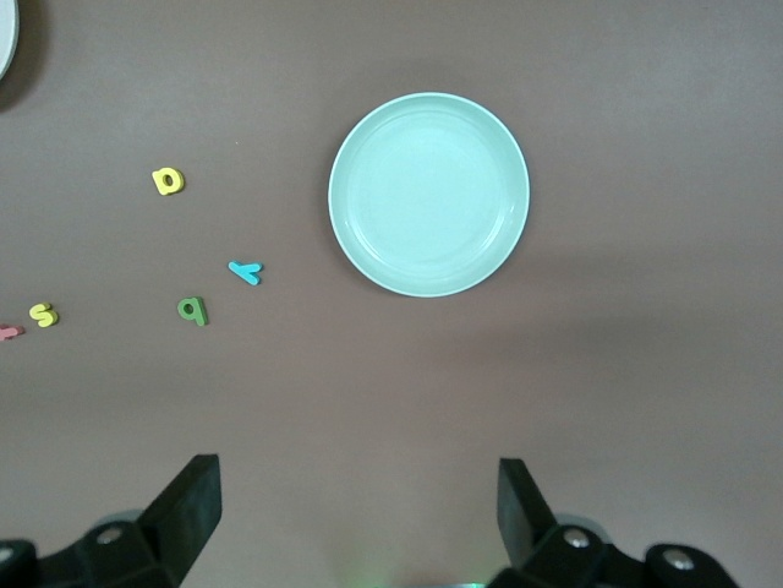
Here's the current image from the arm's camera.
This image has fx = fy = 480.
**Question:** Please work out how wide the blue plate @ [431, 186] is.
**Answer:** My estimate is 198 mm.

